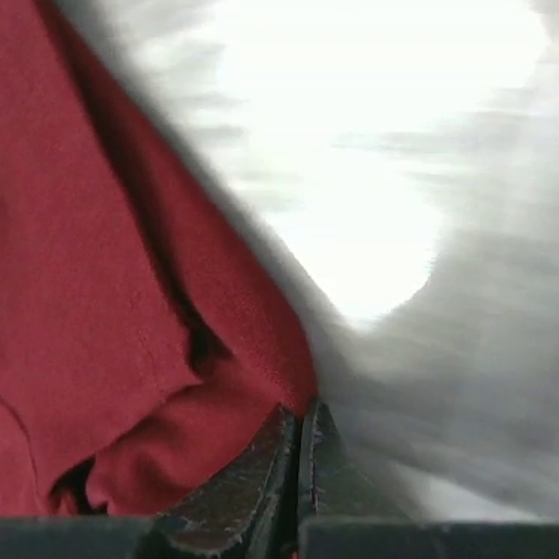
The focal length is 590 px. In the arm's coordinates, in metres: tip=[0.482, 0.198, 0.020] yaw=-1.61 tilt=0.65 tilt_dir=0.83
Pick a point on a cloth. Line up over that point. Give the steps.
Cloth: at (61, 328)
Spot straight below the gripper: (308, 411)
Gap right in the image ≈ -0.078 m
Gap up in the image ≈ 0.011 m
Image right, in the arm's axes = (cos(yaw), sin(yaw)) = (cos(-1.61), sin(-1.61)) = (-0.039, -0.999)
Image up, in the arm's axes = (-sin(yaw), cos(yaw)) = (0.999, -0.039)
Move = gap right * image right + gap up * image up = -0.078 * (-0.039, -0.999) + 0.011 * (0.999, -0.039) = (0.014, 0.077) m
Goal = tip + move = (0.482, 0.198) + (0.014, 0.077) = (0.496, 0.275) m
Length of the move = sqrt(0.014^2 + 0.077^2) = 0.078 m
Lined up before the move (within 0.02 m)? 0.078 >= 0.02, so no
